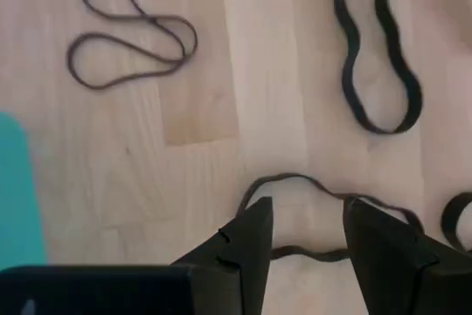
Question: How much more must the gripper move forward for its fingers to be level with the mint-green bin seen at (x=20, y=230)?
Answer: 42 millimeters ahead.

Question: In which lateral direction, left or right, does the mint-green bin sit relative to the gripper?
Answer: left

